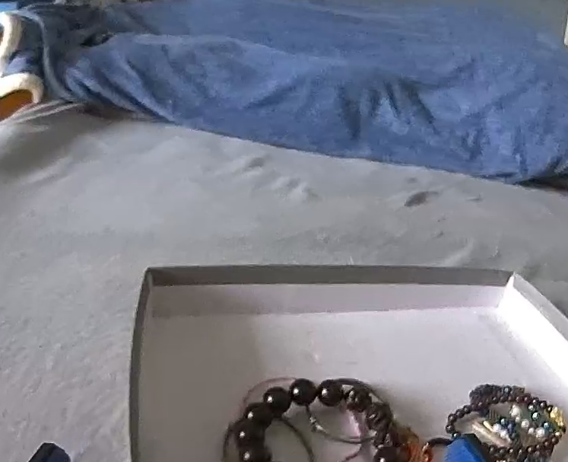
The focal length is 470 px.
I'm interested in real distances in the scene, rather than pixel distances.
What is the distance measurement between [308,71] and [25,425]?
0.837 metres

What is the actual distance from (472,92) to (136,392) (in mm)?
971

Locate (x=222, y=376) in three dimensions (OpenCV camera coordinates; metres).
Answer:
(-0.035, 0.082, 0.254)

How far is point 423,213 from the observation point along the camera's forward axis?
56.5 cm

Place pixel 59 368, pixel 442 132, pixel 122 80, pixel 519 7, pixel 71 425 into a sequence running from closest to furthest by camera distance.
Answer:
1. pixel 71 425
2. pixel 59 368
3. pixel 122 80
4. pixel 442 132
5. pixel 519 7

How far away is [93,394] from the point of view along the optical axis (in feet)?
0.734

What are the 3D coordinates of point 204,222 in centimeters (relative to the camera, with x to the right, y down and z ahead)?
(-7.8, -0.9, 45.5)

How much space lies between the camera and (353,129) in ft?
2.965

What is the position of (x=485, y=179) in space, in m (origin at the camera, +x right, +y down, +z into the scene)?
(0.405, -0.116, 0.886)

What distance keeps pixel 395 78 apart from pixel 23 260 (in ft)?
2.718

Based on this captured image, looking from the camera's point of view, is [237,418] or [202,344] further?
[202,344]

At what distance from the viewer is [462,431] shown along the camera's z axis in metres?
0.233

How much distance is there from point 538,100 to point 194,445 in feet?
3.265

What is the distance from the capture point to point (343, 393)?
23.5 centimetres

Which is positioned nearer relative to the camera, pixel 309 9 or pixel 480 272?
pixel 480 272

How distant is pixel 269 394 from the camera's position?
0.223 metres

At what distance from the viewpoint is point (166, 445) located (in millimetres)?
200

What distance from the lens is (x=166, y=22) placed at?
1.078m

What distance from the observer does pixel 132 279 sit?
34.2 cm

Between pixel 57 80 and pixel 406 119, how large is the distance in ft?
2.241

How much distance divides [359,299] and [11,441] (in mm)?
243

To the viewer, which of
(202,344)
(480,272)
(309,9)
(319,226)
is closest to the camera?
(202,344)

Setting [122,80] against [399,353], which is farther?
[122,80]
